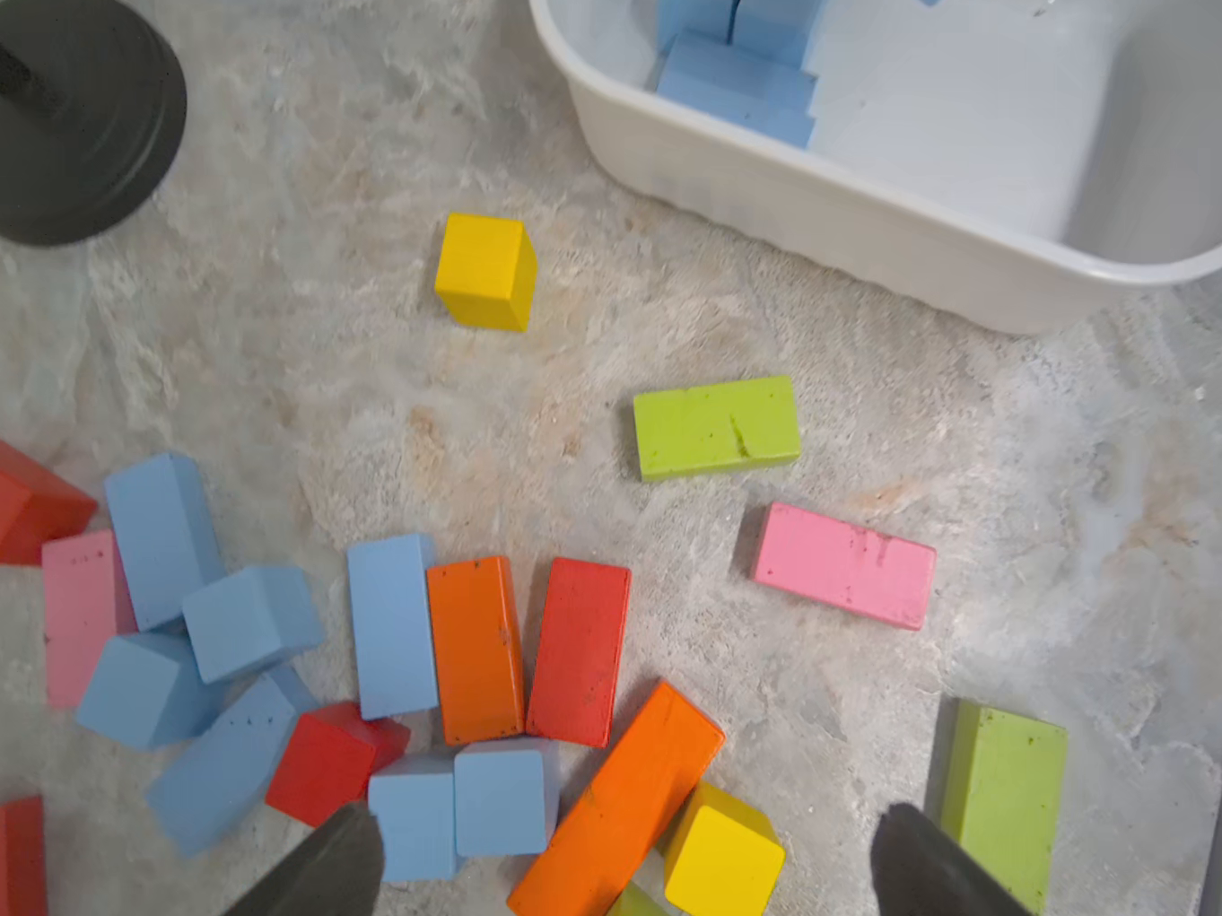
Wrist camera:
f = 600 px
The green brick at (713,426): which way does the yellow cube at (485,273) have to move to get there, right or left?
Right
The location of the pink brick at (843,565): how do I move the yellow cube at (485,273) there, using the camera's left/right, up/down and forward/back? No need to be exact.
127mm to the right, 98mm down, 8mm back
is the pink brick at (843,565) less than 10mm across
No
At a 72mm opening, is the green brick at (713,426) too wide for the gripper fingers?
No
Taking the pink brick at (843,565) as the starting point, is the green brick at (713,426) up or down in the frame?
Up
